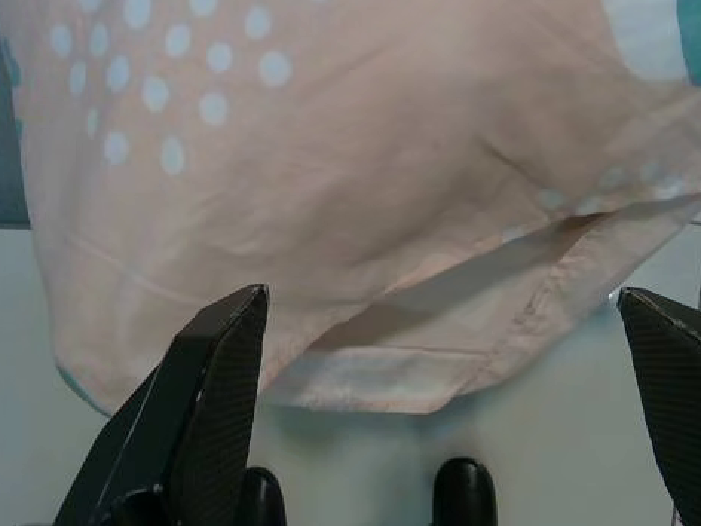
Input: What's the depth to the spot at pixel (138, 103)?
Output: 0.27m.
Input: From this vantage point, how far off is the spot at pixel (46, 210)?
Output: 0.31m.
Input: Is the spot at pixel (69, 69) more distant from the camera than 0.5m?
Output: No.
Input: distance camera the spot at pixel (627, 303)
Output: 0.11m.
